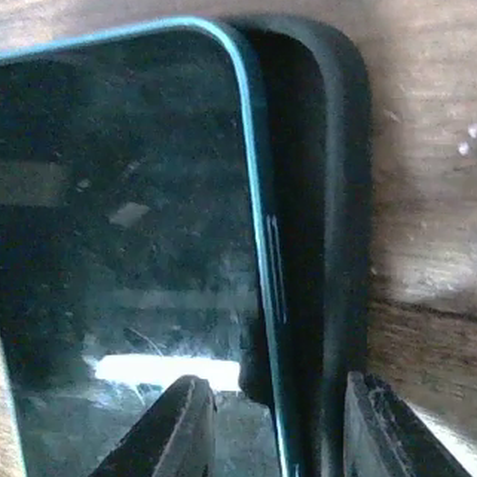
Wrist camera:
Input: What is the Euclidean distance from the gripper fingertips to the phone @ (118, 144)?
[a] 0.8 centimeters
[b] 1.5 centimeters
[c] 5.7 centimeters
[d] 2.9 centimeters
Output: c
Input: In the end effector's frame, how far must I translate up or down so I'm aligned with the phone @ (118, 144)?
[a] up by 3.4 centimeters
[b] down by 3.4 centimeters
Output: a
